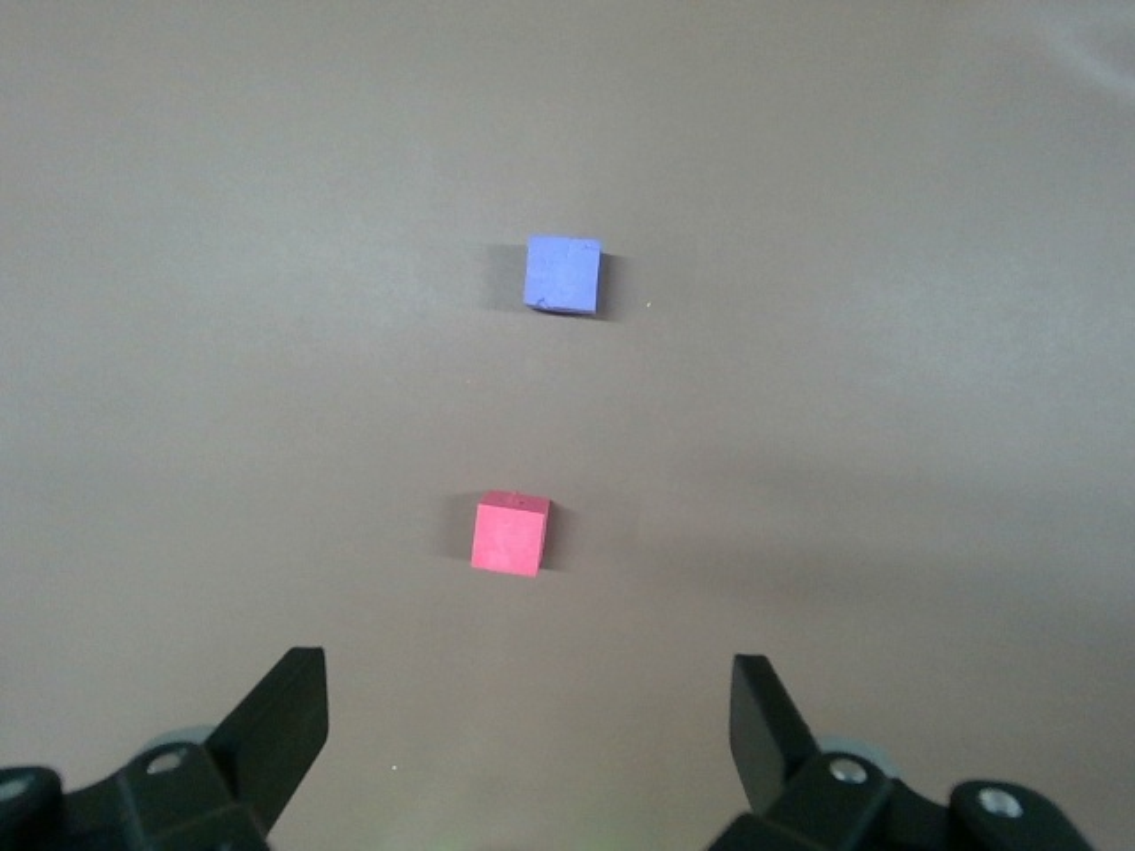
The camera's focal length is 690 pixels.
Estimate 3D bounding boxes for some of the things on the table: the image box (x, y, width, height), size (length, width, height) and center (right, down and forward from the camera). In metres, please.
- pink cube: [472, 491, 80, 85], [0.064, 0.062, 0.058], [-0.051, 0.098, 0.641] m

